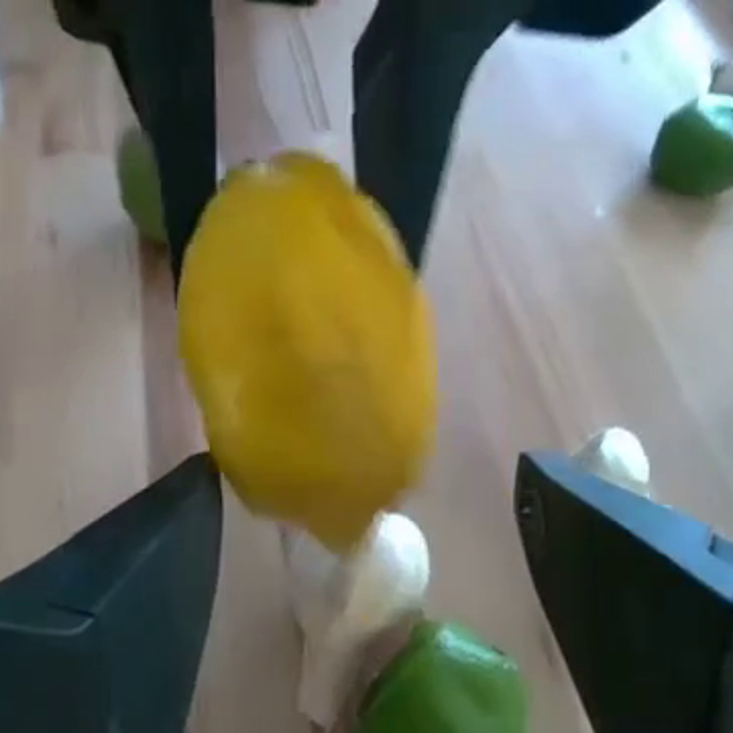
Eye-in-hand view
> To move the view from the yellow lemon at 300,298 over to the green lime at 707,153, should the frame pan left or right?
right
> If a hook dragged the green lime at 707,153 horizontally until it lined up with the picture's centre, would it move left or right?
left
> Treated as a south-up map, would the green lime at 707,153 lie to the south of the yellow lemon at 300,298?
yes
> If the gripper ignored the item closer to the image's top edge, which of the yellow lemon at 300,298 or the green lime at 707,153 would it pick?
the yellow lemon
